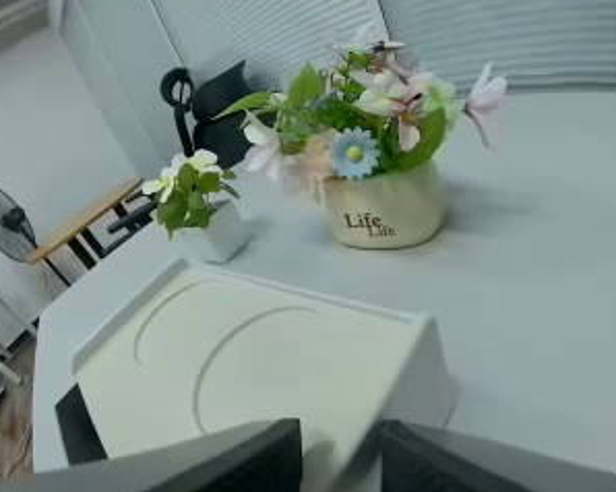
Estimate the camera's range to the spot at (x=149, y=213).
Close to 1240 millimeters.

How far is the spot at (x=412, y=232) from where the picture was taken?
Looks like 281 millimeters.

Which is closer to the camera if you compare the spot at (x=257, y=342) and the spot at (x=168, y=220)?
Should be the spot at (x=257, y=342).

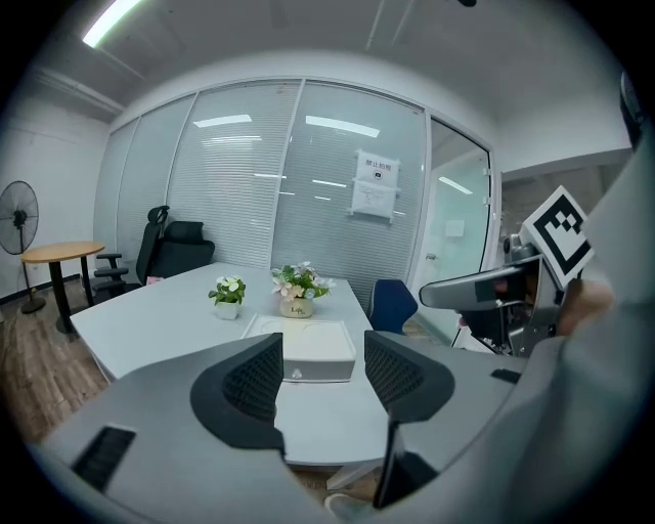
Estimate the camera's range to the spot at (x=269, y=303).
Close to 605 millimeters.

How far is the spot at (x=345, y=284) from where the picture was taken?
Looks like 1021 millimeters.

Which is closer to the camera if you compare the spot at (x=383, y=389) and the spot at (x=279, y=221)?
Should be the spot at (x=383, y=389).

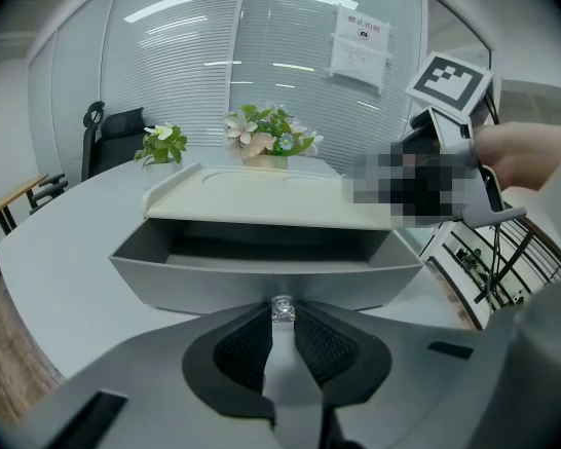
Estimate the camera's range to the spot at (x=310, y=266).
Close to 161 millimeters.

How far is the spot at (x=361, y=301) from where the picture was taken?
Looks like 125 millimeters.

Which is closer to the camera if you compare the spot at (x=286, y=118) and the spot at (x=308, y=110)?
Should be the spot at (x=286, y=118).

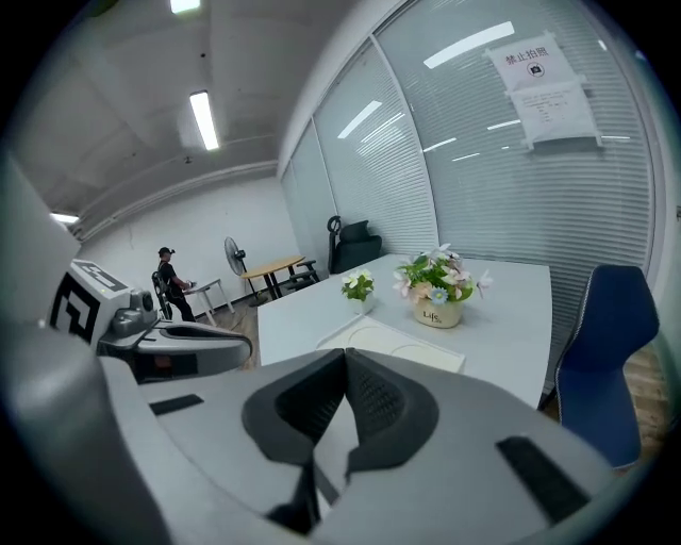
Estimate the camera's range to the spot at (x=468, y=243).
Close to 717 millimeters.

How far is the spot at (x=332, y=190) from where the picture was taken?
Looks like 1650 millimeters.

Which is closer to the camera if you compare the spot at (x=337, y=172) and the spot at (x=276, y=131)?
Should be the spot at (x=337, y=172).

